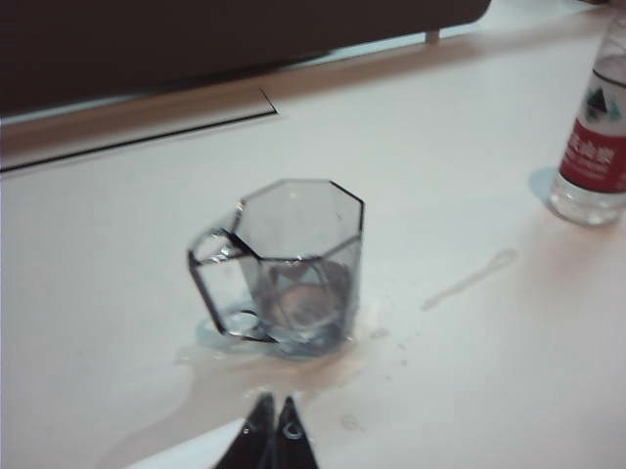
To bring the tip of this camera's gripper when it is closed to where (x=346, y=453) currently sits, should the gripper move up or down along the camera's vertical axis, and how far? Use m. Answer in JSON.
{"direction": "down", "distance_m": 0.088}

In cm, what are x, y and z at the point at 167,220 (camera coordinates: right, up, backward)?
(-15.0, 1.5, -43.3)

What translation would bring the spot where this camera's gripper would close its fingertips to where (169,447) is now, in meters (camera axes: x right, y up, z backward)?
(-0.081, -0.088, -0.170)

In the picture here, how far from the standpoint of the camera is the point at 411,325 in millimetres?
321

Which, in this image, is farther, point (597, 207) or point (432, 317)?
point (597, 207)

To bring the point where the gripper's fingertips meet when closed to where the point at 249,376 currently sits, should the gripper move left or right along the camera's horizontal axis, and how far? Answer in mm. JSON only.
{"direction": "left", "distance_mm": 39}

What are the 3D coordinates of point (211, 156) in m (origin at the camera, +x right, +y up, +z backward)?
(-0.128, 0.093, -0.520)

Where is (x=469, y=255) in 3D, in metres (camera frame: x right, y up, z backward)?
(0.124, -0.017, -0.372)

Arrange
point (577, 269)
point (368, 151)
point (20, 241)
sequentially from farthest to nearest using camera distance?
1. point (368, 151)
2. point (20, 241)
3. point (577, 269)

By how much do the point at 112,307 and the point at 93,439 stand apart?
0.108m

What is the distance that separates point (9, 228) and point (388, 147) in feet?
1.324

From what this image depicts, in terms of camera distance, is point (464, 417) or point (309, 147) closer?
point (464, 417)

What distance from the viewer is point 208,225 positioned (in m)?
0.424

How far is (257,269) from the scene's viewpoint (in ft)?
0.792

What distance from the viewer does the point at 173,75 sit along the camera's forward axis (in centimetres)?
64.4

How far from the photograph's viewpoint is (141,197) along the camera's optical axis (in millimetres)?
465

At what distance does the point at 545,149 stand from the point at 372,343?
12.67 inches

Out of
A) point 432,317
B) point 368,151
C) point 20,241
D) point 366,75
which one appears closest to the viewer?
point 432,317

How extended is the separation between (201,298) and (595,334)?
0.288 m

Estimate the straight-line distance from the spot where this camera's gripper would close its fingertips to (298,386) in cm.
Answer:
20.5

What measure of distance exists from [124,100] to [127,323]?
438 mm

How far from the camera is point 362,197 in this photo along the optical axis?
443 mm

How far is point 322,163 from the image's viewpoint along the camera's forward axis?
49.5 cm

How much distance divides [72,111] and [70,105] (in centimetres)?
2.0

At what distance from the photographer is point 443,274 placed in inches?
14.11

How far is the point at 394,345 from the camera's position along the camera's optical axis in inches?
12.19

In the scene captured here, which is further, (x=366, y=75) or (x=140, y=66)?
(x=366, y=75)
